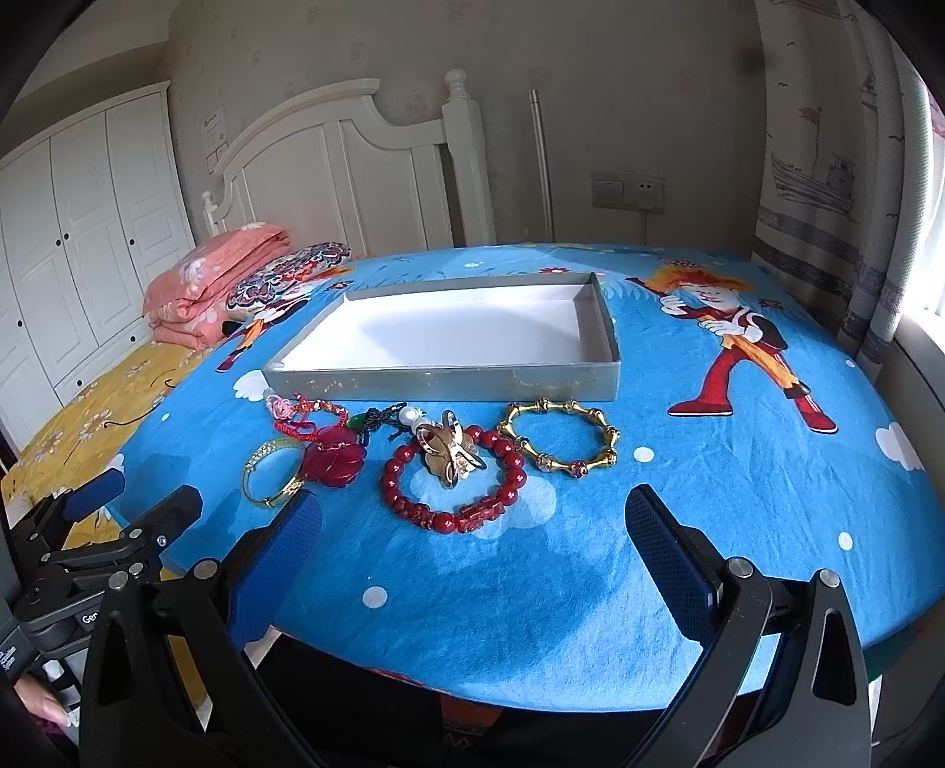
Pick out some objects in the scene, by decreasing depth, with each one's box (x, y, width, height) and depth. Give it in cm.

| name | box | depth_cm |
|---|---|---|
| white wooden headboard | [203, 69, 293, 188] | 95.5 |
| folded pink blanket | [151, 298, 78, 52] | 93.6 |
| folded pink blanket | [143, 222, 147, 102] | 86.8 |
| white wall socket | [591, 173, 74, 41] | 71.5 |
| shallow gray box | [263, 272, 358, 130] | 32.2 |
| red braided bracelet | [266, 392, 82, 50] | 27.7 |
| gold bracelet | [242, 437, 63, 72] | 25.3 |
| dark red flower | [301, 425, 65, 62] | 21.0 |
| gold bracelet | [496, 398, 124, 81] | 19.4 |
| red bead bracelet | [380, 425, 147, 109] | 17.6 |

